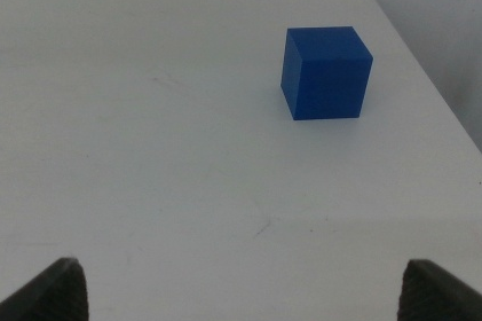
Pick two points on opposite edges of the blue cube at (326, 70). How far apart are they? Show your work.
True span: about 6.7 cm
Edge pixels: (326, 28), (326, 118)
Apparent span = 118 - 28 = 90 px
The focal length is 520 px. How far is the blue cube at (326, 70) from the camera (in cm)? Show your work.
Distance = focal length * true span / apparent span = 520 * 6.7 / 90 = 38.7 cm
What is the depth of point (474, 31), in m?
0.61
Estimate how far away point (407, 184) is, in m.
0.33
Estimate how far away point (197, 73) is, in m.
0.44
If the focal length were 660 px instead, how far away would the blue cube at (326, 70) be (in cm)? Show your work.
Distance = focal length * true span / apparent span = 660 * 6.7 / 90 = 49.1 cm
